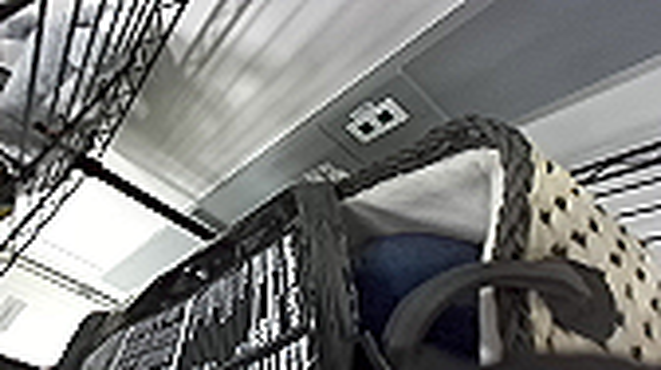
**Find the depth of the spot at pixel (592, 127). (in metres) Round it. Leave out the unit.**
0.39

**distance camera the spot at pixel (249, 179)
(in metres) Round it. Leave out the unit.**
0.57

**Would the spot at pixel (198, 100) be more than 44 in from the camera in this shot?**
No

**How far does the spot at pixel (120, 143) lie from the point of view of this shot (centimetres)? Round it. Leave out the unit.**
65

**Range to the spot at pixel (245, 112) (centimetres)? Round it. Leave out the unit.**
51

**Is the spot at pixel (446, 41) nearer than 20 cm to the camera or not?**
No

